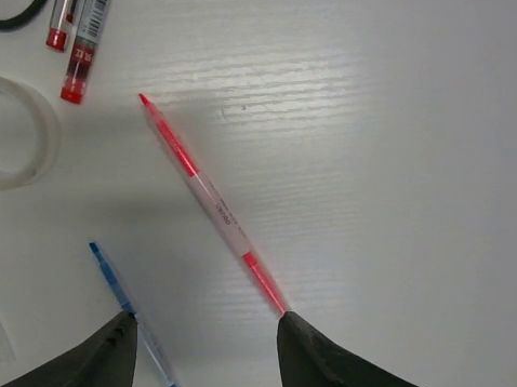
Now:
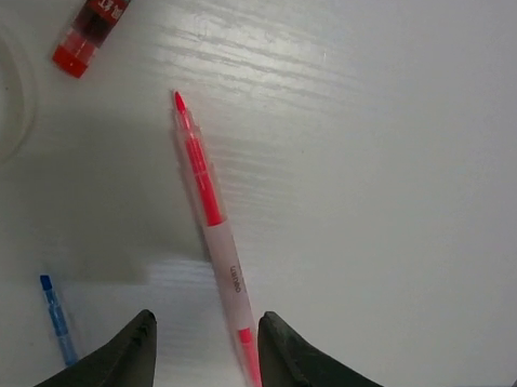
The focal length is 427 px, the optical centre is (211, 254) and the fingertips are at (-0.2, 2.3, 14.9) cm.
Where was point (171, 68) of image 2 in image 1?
[134, 80]
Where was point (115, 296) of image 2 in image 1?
[148, 249]
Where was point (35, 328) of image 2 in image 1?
[95, 283]
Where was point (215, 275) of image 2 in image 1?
[208, 216]
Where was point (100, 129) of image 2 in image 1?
[102, 131]
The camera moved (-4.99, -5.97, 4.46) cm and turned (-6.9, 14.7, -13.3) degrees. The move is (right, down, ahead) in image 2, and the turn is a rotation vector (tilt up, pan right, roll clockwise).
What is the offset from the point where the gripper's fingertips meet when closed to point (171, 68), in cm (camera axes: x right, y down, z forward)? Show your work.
Match in image 1: (134, 80)
Lens distortion: small
With the camera's turn undone = (134, 80) rotated by (6.9, -14.7, 13.3) degrees = (61, -28)
Shift in x = 61 − 171 = -110 px
Pixels from centre = 61 − 211 = -150 px
Depth = (focal length × move right − pixels from centre × move ahead) ÷ shift = (427 × (-4.99) − (-150) × 4.46) ÷ (-110) = (-2130.73 − (-669)) ÷ (-110) = -1461.73 ÷ (-110) = 13.3 cm
Right of the camera = (x − centre x) × depth ÷ focal length = (171 − 211) × 13.3 ÷ 427 = -1.2 cm
Down from the camera = (y − centre y) × depth ÷ focal length = (68 − 254) × 13.3 ÷ 427 = -5.8 cm
From the fingertips = (right, down, depth) − fingertips = (-1.2, -5.8, 13.3) − (-0.2, 2.3, 14.9) = (-1.0, -8.1, -1.6) cm
Would the fingertips close on that exact spot? no
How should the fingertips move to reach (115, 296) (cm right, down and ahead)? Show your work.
Match in image 1: (148, 249)
Lens distortion: small
With the camera's turn undone = (148, 249) rotated by (6.9, -14.7, 13.3) degrees = (38, 166)
Shift in y = 166 − 296 = -130 px
Pixels from centre = 166 − 254 = -88 px
Depth = (focal length × move down − pixels from centre × move ahead) ÷ shift = (427 × (-5.97) − (-88) × 4.46) ÷ (-130) = (-2549.19 − (-392.48)) ÷ (-130) = -2156.71 ÷ (-130) = 16.6 cm
Right of the camera = (x − centre x) × depth ÷ focal length = (115 − 211) × 16.6 ÷ 427 = -3.7 cm
Down from the camera = (y − centre y) × depth ÷ focal length = (296 − 254) × 16.6 ÷ 427 = 1.6 cm
From the fingertips = (right, down, depth) − fingertips = (-3.7, 1.6, 16.6) − (-0.2, 2.3, 14.9) = (-3.5, -0.7, 1.7) cm
Would the fingertips close on that exact spot? no
